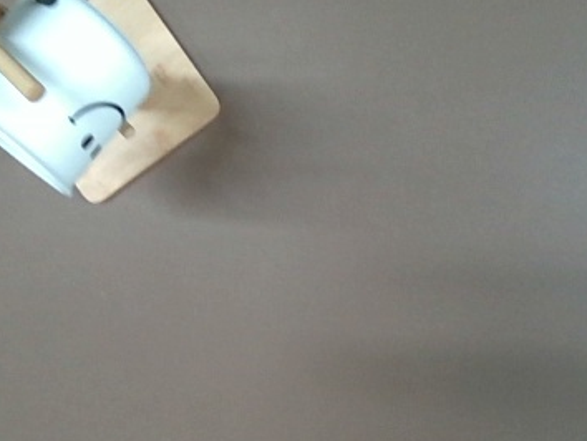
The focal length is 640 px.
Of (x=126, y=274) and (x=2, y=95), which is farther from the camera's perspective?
(x=126, y=274)

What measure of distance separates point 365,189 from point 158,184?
0.654 feet

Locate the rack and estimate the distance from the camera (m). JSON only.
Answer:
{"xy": [160, 113], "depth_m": 0.611}

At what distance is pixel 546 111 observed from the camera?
0.612 m

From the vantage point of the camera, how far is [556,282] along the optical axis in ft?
2.021

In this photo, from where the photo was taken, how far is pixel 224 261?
0.623 m

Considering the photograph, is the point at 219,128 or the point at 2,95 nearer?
the point at 2,95

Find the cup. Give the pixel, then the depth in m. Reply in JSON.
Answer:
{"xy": [60, 72], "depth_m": 0.341}

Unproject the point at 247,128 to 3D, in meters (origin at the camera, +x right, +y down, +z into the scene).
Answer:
(-0.045, -0.087, 0.620)

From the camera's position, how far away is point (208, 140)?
621mm

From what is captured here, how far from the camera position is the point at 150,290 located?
626 mm

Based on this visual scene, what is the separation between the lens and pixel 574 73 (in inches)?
24.06

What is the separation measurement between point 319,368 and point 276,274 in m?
0.102

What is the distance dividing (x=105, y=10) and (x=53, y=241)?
22.8 centimetres

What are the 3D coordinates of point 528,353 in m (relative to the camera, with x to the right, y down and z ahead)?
(0.220, 0.127, 0.618)

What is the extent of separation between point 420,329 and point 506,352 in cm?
8.3

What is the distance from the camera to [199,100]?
611 mm

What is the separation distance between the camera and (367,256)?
620mm

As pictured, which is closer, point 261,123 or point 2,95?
point 2,95
